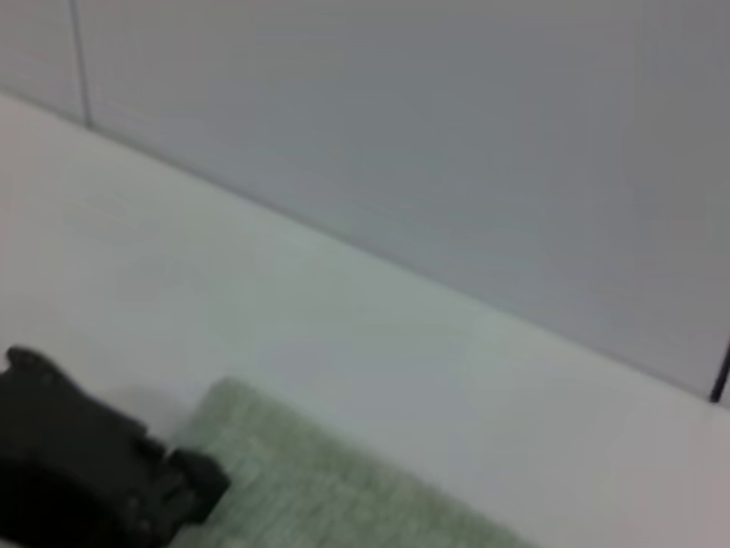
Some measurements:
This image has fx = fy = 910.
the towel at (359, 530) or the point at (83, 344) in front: the towel at (359, 530)
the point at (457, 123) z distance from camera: 0.39 m
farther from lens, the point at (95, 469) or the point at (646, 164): the point at (646, 164)
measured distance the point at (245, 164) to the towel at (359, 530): 0.23 m
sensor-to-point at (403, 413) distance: 0.35 m
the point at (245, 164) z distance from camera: 0.47 m
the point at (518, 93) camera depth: 0.36 m
